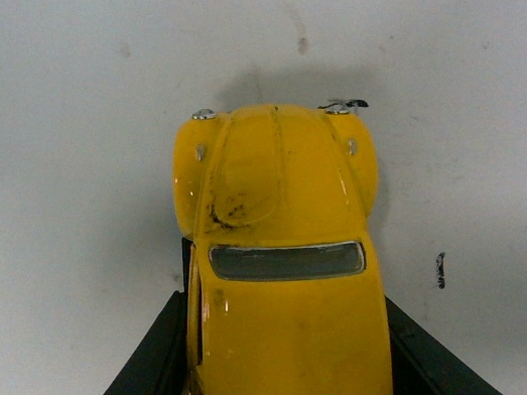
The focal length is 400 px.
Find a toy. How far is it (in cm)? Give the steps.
Pixel: (275, 180)
Edges: (189, 282), (378, 271)
Size in pixels = √((378 - 189)² + (282 - 271)²) = 189 px
True size ≈ 3.7 cm
Distance = focal length · true size / size in pixels = 400 · 3.7 / 189 = 7.8 cm
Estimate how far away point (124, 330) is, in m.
0.109
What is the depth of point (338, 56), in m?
0.117
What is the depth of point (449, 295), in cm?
11.2
